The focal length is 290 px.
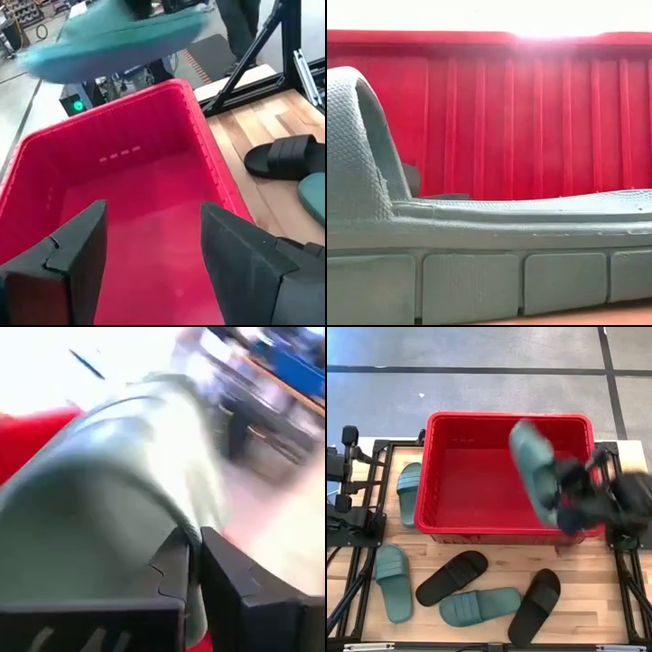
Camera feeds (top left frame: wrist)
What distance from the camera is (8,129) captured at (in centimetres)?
297.0

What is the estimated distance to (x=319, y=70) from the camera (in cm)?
88.9

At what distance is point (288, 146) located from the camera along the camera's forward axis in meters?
0.627

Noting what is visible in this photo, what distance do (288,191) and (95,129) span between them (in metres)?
0.461

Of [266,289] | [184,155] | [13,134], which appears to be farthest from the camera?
[13,134]

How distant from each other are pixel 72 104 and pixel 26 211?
5.725ft

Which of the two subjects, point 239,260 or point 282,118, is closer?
point 239,260

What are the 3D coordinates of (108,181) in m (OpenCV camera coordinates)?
(-0.148, 0.053, 0.787)

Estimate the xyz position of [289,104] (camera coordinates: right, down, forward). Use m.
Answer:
(0.340, -0.157, 0.827)

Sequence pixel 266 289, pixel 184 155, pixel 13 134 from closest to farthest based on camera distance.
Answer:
pixel 266 289, pixel 184 155, pixel 13 134

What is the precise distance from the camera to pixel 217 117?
87.4cm

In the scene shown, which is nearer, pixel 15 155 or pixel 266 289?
pixel 266 289

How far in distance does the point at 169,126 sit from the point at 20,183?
0.383 m

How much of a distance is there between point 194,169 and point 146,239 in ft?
0.707

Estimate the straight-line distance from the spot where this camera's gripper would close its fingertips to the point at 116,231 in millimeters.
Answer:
569

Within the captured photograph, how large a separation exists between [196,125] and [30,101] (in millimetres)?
3274

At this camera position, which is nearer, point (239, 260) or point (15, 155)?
point (239, 260)

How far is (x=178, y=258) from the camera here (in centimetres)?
56.5

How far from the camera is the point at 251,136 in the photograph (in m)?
0.774

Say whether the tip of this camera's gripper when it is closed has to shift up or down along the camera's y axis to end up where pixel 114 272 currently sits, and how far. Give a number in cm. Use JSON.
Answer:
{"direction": "down", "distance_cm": 20.1}

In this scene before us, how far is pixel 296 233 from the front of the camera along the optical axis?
0.552 m

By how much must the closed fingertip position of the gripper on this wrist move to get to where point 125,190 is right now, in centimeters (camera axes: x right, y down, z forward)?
(-9.3, 5.2, 63.2)

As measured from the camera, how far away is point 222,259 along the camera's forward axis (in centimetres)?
8.7

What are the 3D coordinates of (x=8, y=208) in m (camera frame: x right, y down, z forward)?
(-0.309, 0.091, 0.556)

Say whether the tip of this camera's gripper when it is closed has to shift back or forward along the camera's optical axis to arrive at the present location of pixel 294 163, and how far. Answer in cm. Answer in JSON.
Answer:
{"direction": "forward", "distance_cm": 49.7}

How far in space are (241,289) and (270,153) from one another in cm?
60.1

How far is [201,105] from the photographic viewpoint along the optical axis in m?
0.914
